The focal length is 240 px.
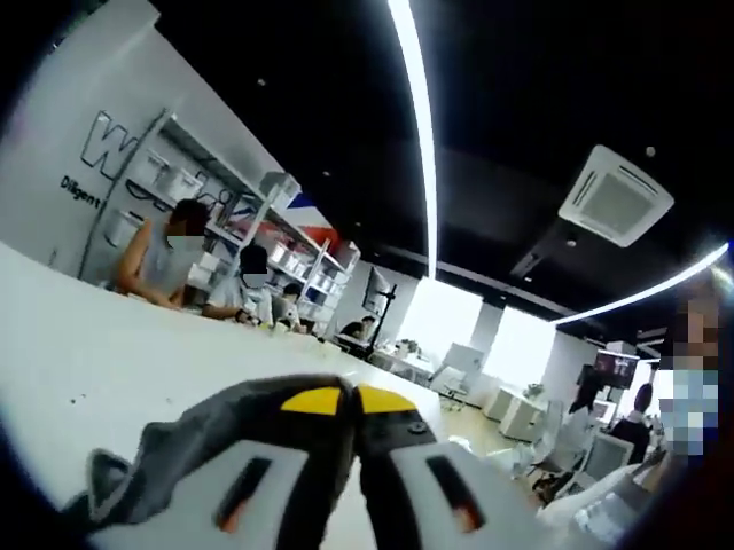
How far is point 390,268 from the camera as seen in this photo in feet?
20.408

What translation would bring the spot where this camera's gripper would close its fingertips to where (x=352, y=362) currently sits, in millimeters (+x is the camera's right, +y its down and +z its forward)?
(-52, 584, 1551)

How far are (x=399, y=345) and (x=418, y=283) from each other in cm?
256.4

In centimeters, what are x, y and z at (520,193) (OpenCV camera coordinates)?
(182.8, -93.7, 221.0)

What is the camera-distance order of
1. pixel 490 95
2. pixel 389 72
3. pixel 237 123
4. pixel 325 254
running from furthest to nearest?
1. pixel 325 254
2. pixel 237 123
3. pixel 389 72
4. pixel 490 95

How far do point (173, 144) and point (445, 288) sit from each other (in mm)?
6014

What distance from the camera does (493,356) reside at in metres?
5.069

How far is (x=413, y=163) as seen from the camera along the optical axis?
2625 millimetres

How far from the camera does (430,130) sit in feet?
5.065

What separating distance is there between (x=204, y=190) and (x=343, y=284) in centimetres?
377.0

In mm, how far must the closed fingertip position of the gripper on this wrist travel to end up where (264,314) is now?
1565

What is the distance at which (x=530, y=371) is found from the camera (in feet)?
15.464

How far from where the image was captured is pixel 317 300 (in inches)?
184.42

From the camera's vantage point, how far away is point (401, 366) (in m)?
3.348

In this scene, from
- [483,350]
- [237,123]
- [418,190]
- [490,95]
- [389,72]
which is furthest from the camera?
[483,350]

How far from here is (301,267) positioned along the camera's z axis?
3.685m

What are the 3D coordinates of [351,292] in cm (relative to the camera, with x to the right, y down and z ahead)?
(-20.2, 41.0, 560.4)

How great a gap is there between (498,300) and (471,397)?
8.297 feet

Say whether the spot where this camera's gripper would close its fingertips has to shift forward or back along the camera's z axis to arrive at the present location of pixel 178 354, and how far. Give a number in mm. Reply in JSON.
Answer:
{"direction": "forward", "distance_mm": 404}

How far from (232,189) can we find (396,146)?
1.965 meters

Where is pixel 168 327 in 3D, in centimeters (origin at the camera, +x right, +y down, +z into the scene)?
(-68.6, 18.6, 64.8)

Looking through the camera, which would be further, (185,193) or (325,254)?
(325,254)

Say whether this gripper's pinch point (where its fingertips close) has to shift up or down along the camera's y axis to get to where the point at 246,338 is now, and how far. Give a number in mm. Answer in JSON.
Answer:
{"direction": "down", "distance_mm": 264}

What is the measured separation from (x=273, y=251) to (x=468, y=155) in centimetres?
269.1

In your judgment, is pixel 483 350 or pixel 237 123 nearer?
pixel 237 123

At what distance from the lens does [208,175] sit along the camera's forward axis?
2.071 m

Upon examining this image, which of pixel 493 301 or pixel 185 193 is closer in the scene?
pixel 185 193
